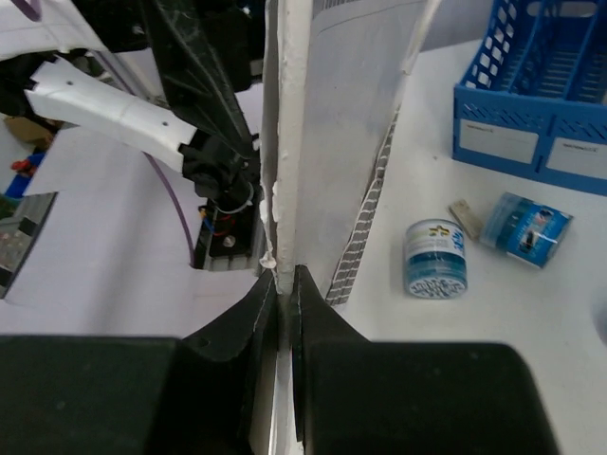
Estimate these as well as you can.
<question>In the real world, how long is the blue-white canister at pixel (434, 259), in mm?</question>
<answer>about 91 mm</answer>
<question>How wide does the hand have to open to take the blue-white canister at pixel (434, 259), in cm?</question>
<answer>about 6.4 cm</answer>
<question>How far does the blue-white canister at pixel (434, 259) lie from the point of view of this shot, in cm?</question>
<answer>about 38.9 cm</answer>
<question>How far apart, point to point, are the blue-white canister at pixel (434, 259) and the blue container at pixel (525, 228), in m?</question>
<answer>about 0.097 m</answer>
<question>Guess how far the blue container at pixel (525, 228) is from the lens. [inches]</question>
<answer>about 14.9 in</answer>
